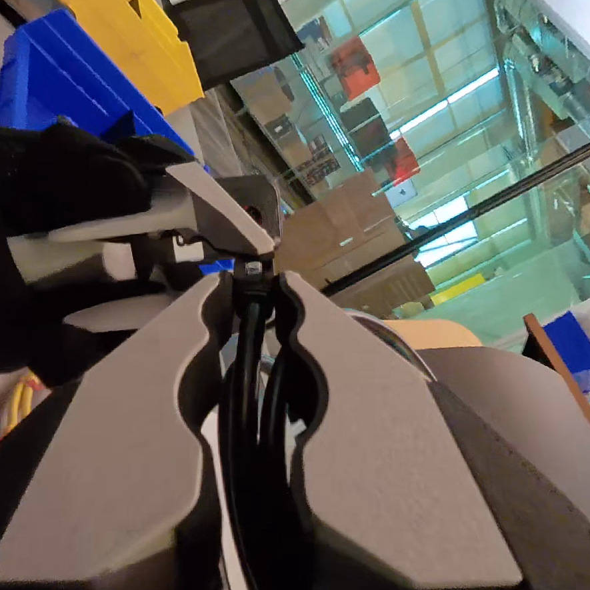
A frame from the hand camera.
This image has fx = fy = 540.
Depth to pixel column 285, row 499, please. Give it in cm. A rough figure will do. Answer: roughly 11 centimetres
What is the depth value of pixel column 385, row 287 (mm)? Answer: roughly 4355 millimetres
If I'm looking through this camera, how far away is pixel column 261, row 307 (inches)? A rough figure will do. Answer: roughly 5 inches
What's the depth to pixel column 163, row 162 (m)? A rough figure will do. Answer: roughly 0.20 metres
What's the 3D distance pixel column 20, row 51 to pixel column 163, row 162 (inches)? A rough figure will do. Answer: roughly 19 inches
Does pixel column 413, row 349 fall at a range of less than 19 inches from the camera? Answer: no
